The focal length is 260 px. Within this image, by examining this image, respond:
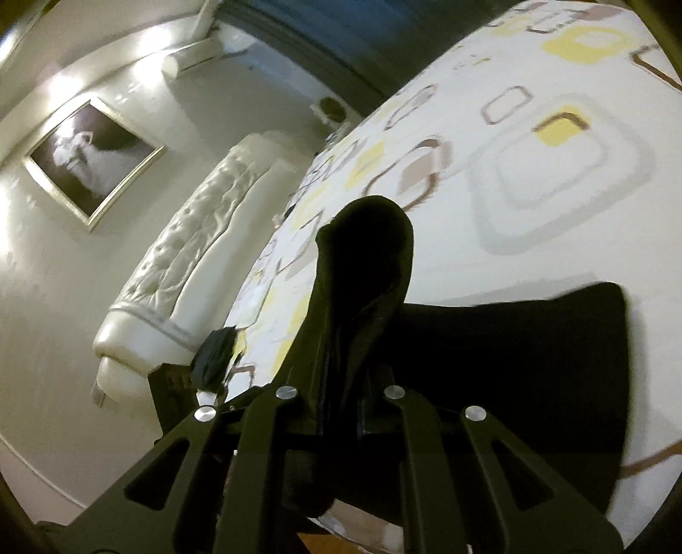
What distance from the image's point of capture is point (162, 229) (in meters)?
1.36

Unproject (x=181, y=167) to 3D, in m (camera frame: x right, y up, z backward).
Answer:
(-1.181, 0.798, -1.532)

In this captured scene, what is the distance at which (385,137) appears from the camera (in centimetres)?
79.5

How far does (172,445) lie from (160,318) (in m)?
1.24

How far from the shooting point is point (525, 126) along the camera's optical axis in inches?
10.48

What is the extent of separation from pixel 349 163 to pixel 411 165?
21.18 inches

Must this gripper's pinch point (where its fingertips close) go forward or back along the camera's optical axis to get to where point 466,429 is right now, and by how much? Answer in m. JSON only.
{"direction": "back", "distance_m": 0.068}

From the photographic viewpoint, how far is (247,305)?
1002 millimetres

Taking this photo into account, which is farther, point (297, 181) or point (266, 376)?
point (297, 181)

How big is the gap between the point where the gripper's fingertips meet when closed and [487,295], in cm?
16.1

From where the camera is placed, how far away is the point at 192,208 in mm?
1322

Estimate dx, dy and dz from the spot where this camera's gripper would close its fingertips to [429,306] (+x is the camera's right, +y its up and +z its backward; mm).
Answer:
(87, 6, -129)

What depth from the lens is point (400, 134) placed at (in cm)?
68.7

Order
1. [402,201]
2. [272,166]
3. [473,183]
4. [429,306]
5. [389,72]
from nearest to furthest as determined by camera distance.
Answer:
[429,306] → [473,183] → [402,201] → [272,166] → [389,72]

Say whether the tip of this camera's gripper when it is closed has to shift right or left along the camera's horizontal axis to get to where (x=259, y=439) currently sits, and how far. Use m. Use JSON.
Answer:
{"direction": "left", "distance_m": 0.023}

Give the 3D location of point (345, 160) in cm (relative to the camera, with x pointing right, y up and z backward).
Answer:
(0.9, 51.0, -107.2)

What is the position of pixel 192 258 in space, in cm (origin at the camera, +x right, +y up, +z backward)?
(-78.5, 9.3, -120.7)

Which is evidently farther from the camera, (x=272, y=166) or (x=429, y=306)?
(x=272, y=166)

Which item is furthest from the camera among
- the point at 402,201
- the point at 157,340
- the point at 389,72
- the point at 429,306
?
the point at 389,72

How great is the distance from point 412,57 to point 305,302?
2788 mm

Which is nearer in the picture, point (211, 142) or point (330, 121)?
point (211, 142)

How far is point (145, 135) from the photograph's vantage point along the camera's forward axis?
1399 mm

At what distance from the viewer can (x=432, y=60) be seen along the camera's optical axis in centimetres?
186.7

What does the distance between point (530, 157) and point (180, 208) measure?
181.8 cm

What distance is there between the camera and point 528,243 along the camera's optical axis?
20.4 centimetres

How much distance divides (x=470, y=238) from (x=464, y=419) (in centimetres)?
25.1

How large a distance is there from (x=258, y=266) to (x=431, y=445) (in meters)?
1.26
